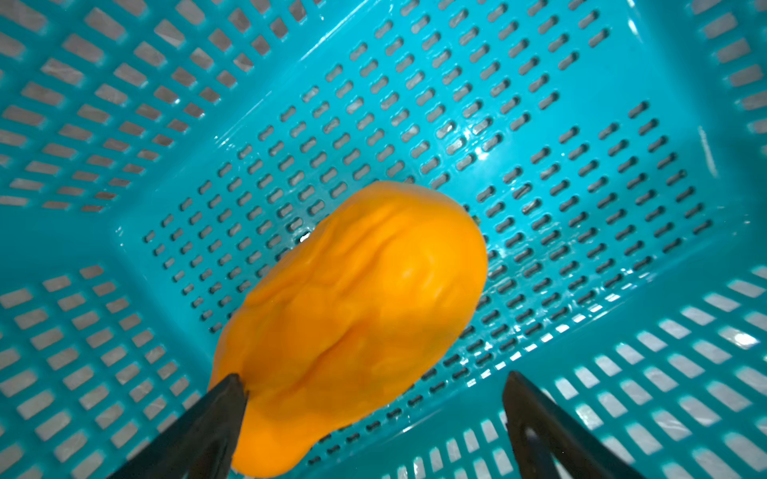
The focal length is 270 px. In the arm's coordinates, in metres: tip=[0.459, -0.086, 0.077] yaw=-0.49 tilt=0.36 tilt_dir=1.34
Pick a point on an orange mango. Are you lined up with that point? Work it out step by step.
Orange mango: at (353, 323)
Going straight down, the gripper lands at: (375, 386)
Offset right in the image ≈ -0.006 m
Offset up in the image ≈ 0.024 m
Image right, in the arm's axes = (cos(yaw), sin(yaw)) = (cos(-0.49), sin(-0.49)) = (0.882, -0.471)
Image up, in the arm's axes = (-sin(yaw), cos(yaw)) = (0.471, 0.882)
Move = offset right × image right + offset up × image up = -0.006 × (0.882, -0.471) + 0.024 × (0.471, 0.882) = (0.006, 0.024) m
Target = tip + move = (0.459, -0.086) + (0.006, 0.024) = (0.465, -0.062) m
Length of the move = √(0.006² + 0.024²) = 0.025 m
Lined up (within 0.02 m)? 0.025 ≥ 0.02, so no
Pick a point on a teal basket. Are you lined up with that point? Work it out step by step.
Teal basket: at (124, 104)
Going straight down, the gripper lands at: (375, 386)
Offset right in the image ≈ -0.101 m
Offset up in the image ≈ 0.097 m
Image right, in the arm's axes = (cos(yaw), sin(yaw)) = (cos(-0.49), sin(-0.49)) = (0.882, -0.471)
Image up, in the arm's axes = (-sin(yaw), cos(yaw)) = (0.471, 0.882)
Move = offset right × image right + offset up × image up = -0.101 × (0.882, -0.471) + 0.097 × (0.471, 0.882) = (-0.043, 0.133) m
Target = tip + move = (0.459, -0.086) + (-0.043, 0.133) = (0.416, 0.047) m
Length of the move = √((-0.043)² + 0.133²) = 0.140 m
Lined up (within 0.02 m)? 0.140 ≥ 0.02, so no
